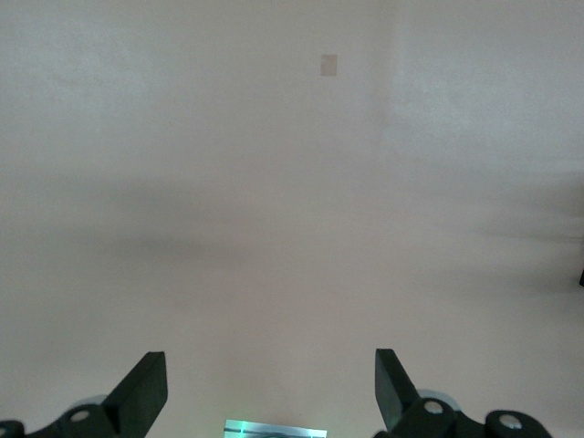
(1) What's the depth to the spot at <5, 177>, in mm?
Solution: Estimated at 560 millimeters.
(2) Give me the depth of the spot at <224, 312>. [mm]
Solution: It's roughly 616 millimeters from the lens.
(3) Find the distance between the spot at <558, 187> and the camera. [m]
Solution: Around 0.565 meters.
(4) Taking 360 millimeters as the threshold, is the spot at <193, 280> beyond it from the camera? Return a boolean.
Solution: true
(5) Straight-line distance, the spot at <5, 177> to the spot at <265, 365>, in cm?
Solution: It comes to 53.1 centimeters.
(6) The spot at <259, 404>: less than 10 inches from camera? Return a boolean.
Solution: false
